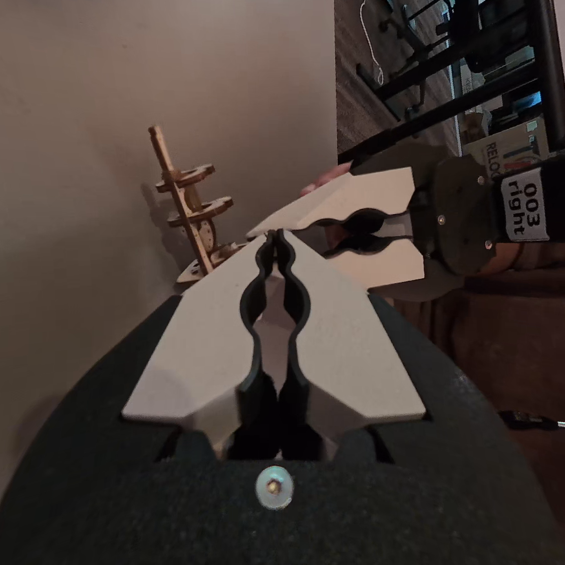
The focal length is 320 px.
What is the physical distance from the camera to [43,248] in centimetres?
14.1

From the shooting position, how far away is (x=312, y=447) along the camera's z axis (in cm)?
22.1

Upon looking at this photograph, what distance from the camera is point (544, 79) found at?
16.19 inches

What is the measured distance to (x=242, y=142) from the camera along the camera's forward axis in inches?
9.33

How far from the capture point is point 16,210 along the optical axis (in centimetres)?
13.5

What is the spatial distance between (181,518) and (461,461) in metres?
0.048

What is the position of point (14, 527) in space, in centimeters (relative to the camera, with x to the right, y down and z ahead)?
(-4.1, 3.7, 5.0)

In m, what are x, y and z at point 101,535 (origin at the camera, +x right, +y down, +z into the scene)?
(-0.026, 0.035, 0.046)

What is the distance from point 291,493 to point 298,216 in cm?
12.4

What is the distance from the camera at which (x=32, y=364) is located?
13.4cm

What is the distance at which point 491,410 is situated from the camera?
0.220ft

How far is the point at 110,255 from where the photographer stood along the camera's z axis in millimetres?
161

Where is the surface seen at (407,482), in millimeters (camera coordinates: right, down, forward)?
(20, 32, 52)

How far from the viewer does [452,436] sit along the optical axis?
0.063 meters
